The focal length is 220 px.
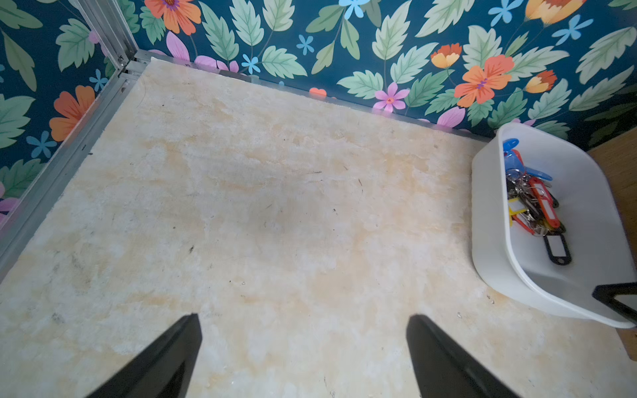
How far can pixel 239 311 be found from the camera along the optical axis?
0.24 meters

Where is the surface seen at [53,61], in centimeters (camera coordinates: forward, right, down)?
(29.8, -34.6, -17.4)

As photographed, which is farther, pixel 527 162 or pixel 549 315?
pixel 527 162

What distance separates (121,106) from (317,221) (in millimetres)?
329

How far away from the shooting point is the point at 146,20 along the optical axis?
344 mm

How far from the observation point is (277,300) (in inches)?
9.83

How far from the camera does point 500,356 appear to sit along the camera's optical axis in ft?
0.86

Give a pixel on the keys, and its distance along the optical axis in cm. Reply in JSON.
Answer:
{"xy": [530, 207], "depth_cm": 34.8}

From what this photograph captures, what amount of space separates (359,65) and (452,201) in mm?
245

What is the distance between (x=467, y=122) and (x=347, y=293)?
0.37 m

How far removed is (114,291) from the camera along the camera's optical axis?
23.1 centimetres

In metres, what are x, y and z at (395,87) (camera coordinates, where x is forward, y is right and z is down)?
(0.370, 0.141, -0.174)

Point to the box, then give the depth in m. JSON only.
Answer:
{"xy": [489, 241], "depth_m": 0.274}

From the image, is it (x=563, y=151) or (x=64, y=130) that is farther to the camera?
(x=563, y=151)

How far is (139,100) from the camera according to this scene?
336mm

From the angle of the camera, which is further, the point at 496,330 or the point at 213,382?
the point at 496,330

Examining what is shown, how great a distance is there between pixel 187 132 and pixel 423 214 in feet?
1.19

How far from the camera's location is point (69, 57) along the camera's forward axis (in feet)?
1.03

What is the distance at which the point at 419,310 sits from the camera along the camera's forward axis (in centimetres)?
26.9
